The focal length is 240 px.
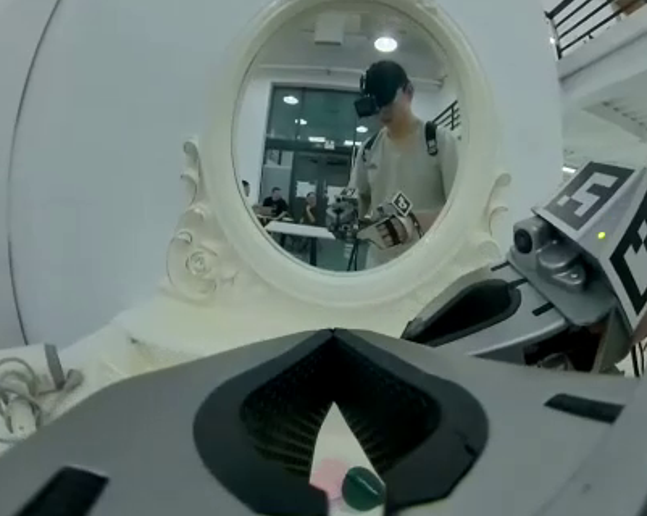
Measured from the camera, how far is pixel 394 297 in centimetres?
42.0

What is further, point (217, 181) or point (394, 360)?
point (217, 181)

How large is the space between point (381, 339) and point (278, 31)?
0.551 metres

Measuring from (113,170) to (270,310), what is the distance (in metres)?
0.455

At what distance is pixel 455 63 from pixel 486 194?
265mm

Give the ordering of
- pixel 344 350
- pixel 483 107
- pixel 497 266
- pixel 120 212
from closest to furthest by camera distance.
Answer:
pixel 344 350, pixel 497 266, pixel 483 107, pixel 120 212

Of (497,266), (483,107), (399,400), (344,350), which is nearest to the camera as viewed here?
(399,400)

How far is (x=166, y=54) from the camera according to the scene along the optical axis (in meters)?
0.348

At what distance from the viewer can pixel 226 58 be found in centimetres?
34.2

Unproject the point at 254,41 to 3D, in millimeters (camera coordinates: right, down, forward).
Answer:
(-139, -398, 334)

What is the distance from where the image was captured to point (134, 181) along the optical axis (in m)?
0.418

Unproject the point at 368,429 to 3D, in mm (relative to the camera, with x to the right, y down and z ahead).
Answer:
(19, 77, 100)

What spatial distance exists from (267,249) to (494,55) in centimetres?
61.4

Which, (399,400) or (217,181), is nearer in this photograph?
(399,400)

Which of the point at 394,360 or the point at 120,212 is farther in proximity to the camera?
the point at 120,212

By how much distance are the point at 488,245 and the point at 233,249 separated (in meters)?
0.464

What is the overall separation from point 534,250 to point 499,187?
1.061 feet

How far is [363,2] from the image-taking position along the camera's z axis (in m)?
0.320

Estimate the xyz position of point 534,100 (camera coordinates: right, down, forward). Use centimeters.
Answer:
(47.1, -32.3, 35.2)

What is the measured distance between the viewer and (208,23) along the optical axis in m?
0.327

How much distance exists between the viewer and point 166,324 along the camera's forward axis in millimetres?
386

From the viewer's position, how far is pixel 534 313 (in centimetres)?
11.6

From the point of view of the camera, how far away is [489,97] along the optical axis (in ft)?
1.102
